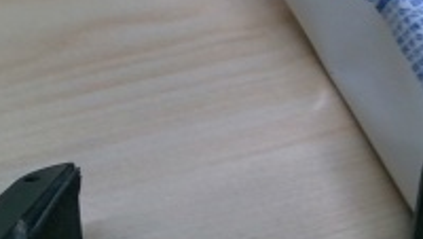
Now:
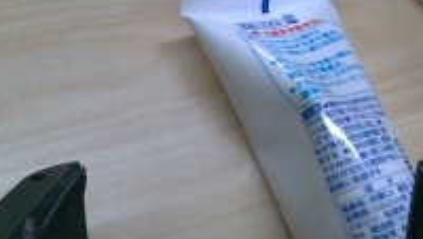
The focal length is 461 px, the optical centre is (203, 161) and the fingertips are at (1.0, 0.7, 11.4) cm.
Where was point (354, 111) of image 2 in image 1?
out of view
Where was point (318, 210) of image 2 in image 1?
[407, 109]
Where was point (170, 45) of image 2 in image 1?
out of view
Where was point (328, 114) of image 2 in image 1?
out of view
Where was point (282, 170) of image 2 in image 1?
[361, 83]
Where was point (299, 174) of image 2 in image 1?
[379, 76]
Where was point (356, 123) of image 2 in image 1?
out of view
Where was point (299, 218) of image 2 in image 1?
[383, 126]
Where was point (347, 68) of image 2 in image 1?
out of view
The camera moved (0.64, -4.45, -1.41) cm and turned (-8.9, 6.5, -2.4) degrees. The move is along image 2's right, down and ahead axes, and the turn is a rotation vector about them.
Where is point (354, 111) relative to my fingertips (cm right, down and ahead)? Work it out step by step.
In image 1: out of view, so can't triangulate
Depth by eye ≈ 12.9 cm
Right of the camera = (x - centre x) · depth / focal length = (354 - 203) · 12.9 / 461 = 4.2 cm
Down from the camera = (y - centre y) · depth / focal length = (111 - 161) · 12.9 / 461 = -1.4 cm
Offset = (right, down, depth) - fingertips = (4.2, -1.4, 12.9) - (1.0, 0.7, 11.4) = (3.2, -2.1, 1.5) cm
Would the fingertips close on that exact spot? no
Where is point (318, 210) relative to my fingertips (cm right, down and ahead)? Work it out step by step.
In image 1: (407, 109)
Lens distortion: small
Without the rotation = (407, 109) rotated by (8.9, -6.5, 2.4) degrees = (355, 46)
Parallax in y = 46 - 210 = -164 px
Pixels from centre = 46 - 161 = -115 px
Depth = (focal length · move down - pixels from centre · move ahead) / parallax = (461 · (-4.45) - (-115) · (-1.41)) / (-164) = (-2051.45 - 162.15) / (-164) = -2213.6 / (-164) = 13.5 cm
Right of the camera = (x - centre x) · depth / focal length = (318 - 203) · 13.5 / 461 = 3.4 cm
Down from the camera = (y - centre y) · depth / focal length = (210 - 161) · 13.5 / 461 = 1.4 cm
Offset = (right, down, depth) - fingertips = (3.4, 1.4, 13.5) - (1.0, 0.7, 11.4) = (2.4, 0.7, 2.1) cm
Would the fingertips close on that exact spot? no
